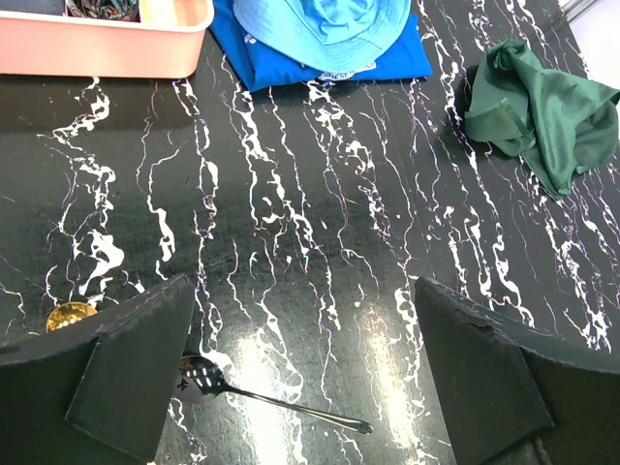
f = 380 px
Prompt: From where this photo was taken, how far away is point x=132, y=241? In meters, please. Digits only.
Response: 0.351

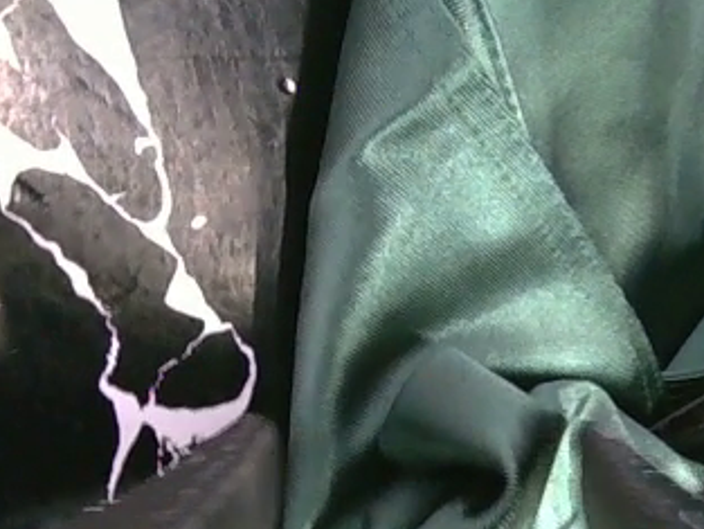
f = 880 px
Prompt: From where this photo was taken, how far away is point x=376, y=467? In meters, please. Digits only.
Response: 0.157

